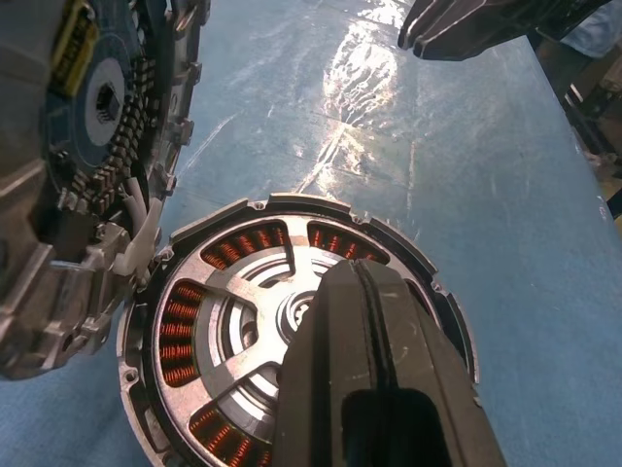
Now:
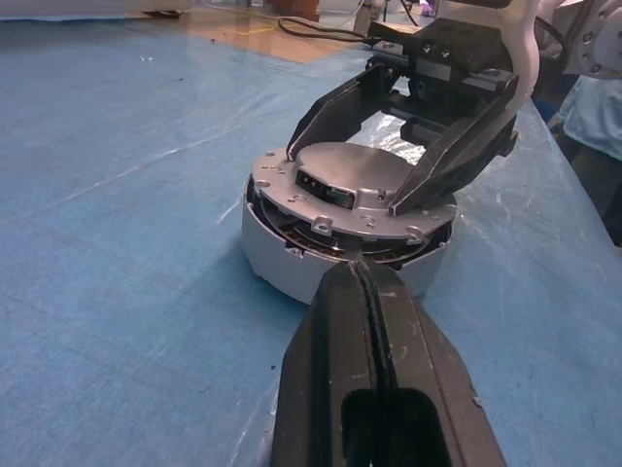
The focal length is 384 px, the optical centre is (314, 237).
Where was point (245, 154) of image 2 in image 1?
hidden
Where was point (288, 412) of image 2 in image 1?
on the gripper
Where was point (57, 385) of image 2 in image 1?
out of view
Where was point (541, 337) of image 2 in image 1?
[567, 450]
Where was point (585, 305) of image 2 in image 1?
[607, 368]
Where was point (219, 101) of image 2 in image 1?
hidden
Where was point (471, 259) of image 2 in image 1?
[471, 312]
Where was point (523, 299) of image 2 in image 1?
[537, 376]
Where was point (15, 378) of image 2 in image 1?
out of view
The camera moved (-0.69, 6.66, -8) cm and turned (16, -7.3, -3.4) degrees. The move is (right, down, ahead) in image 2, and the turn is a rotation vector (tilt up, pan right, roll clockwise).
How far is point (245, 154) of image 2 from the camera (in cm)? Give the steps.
In image 1: hidden, so can't triangulate
Depth ≈ 27.7 cm
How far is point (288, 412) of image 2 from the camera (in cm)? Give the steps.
In image 1: it moves with the camera, so can't triangulate
Depth ≈ 5.8 cm
